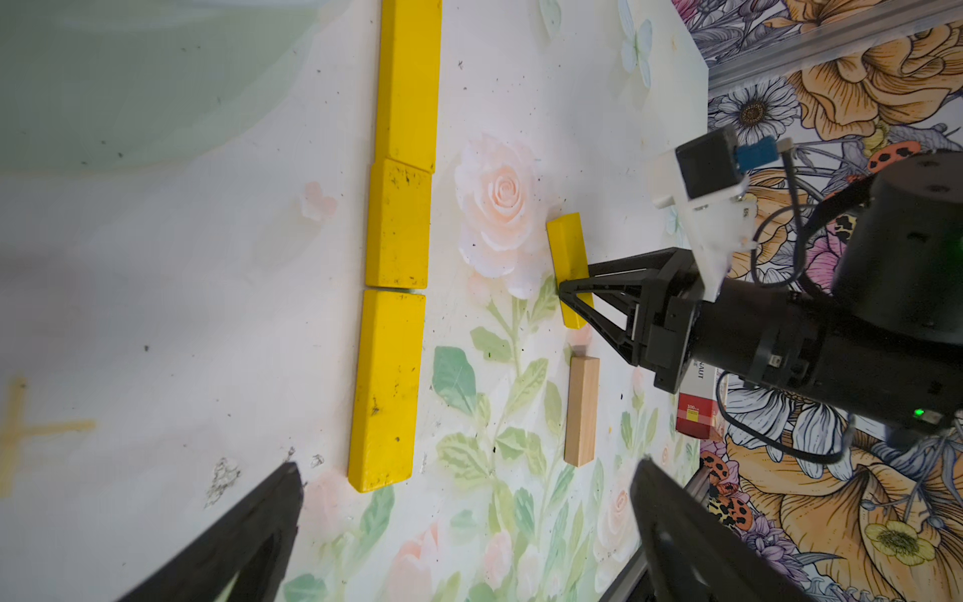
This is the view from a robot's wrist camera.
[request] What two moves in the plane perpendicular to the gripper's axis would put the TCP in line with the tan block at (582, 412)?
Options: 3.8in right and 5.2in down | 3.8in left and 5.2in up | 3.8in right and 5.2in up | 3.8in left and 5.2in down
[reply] 3.8in right and 5.2in down
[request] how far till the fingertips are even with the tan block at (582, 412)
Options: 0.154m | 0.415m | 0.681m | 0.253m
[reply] 0.154m
